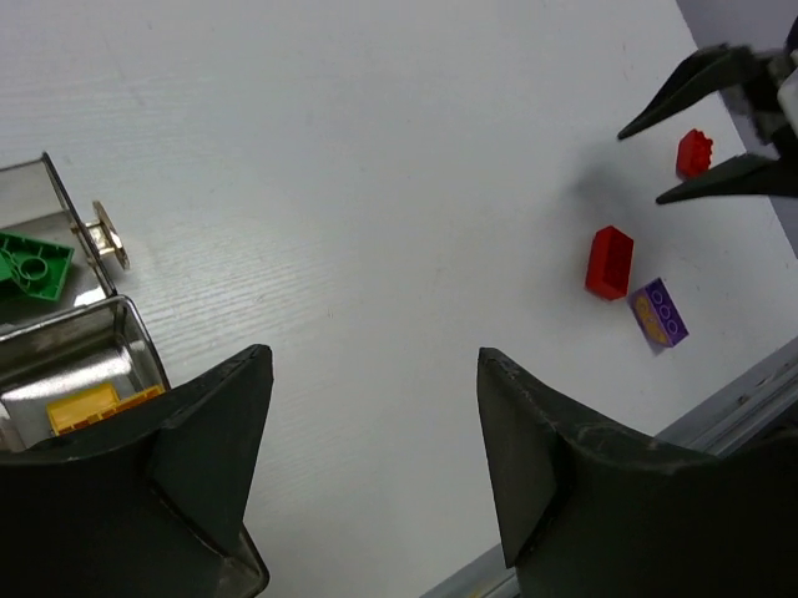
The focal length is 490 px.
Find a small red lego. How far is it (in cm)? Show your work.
Location: (693, 156)
Opposite edges: (677, 152), (709, 156)
Size in pixels = sqrt((709 - 677)^2 + (156 - 152)^2) = 32 px
Actual size: about 3.6 cm
Depth = focal length * actual size / size in pixels = 490 * 3.6 / 32 = 55.1 cm
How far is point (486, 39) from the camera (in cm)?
49.0
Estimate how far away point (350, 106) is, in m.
0.401
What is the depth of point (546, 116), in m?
0.499
